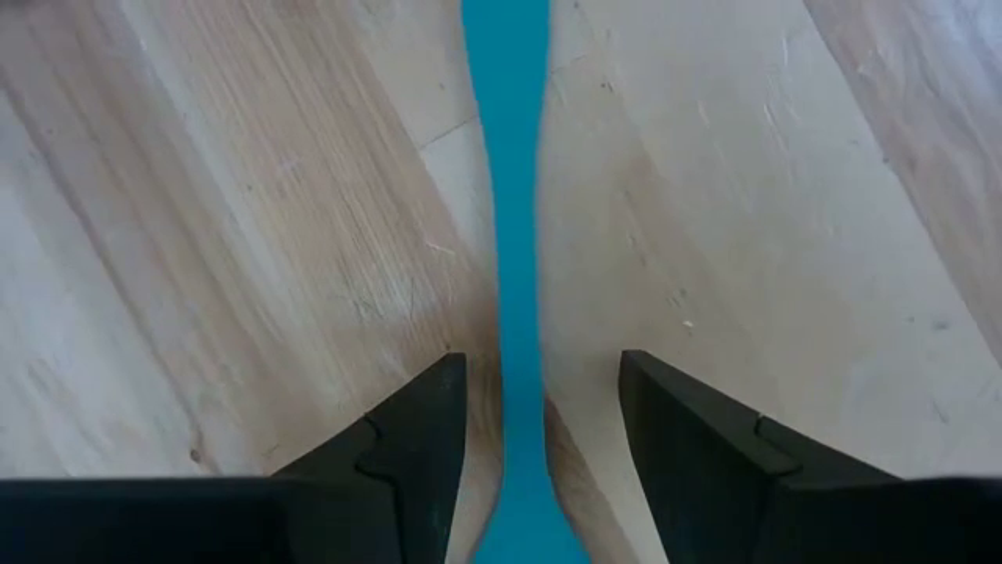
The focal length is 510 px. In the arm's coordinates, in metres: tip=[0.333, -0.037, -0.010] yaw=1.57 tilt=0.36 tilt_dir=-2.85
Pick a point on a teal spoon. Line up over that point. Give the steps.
Teal spoon: at (512, 235)
Spot straight below the gripper: (551, 373)
Gap right in the picture ~ -0.008 m
Gap up in the picture ~ 0.030 m
Picture right, in the arm's axes = (cos(yaw), sin(yaw)) = (cos(1.57), sin(1.57)) = (0.001, 1.000)
Picture up, in the arm's axes = (-sin(yaw), cos(yaw)) = (-1.000, 0.001)
Move = gap right * picture right + gap up * picture up = -0.008 * (0.001, 1.000) + 0.030 * (-1.000, 0.001) = (-0.030, -0.008) m
Target = tip + move = (0.333, -0.037) + (-0.030, -0.008) = (0.303, -0.045) m
Distance to move = sqrt((-0.030)**2 + (-0.008)**2) = 0.031 m
Already lined up (within 0.02 m)? 0.031 >= 0.02, so no
